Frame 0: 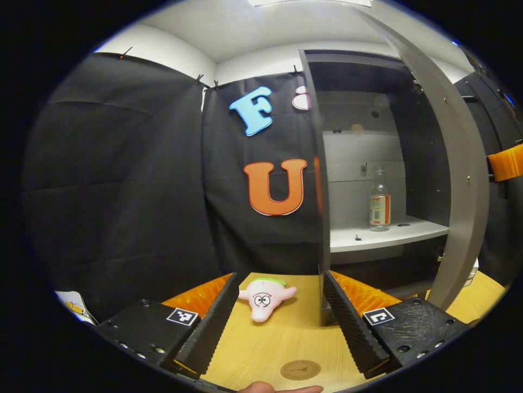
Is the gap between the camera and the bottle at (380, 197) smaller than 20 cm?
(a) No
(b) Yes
a
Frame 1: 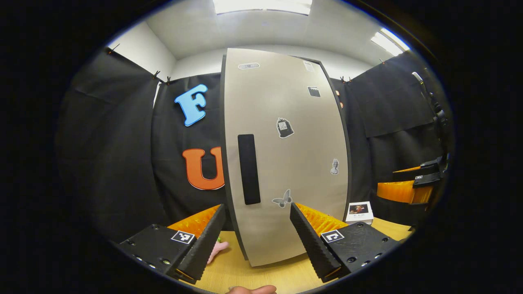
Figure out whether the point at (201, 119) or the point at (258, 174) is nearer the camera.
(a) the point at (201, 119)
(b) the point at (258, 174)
b
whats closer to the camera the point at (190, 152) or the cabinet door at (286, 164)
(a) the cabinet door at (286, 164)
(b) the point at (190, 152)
a
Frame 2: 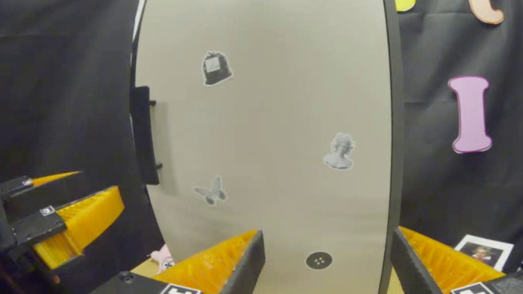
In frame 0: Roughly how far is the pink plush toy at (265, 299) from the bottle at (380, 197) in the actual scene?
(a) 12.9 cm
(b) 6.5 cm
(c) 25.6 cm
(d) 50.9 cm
d
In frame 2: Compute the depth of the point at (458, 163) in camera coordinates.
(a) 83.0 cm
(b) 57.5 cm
b
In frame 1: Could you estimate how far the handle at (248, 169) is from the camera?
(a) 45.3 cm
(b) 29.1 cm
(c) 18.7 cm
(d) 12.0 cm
b
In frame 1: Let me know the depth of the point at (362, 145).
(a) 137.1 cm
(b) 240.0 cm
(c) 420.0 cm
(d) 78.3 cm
d
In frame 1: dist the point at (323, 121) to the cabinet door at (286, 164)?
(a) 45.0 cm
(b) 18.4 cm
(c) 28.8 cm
b
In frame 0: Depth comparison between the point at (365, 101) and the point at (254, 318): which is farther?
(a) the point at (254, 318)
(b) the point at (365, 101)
b
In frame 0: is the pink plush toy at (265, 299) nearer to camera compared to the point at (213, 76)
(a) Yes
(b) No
a
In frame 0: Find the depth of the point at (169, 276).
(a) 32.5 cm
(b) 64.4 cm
b
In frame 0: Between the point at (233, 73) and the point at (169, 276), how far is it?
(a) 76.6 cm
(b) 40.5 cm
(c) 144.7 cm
c
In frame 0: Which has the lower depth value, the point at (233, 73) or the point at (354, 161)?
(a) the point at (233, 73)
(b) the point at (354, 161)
b
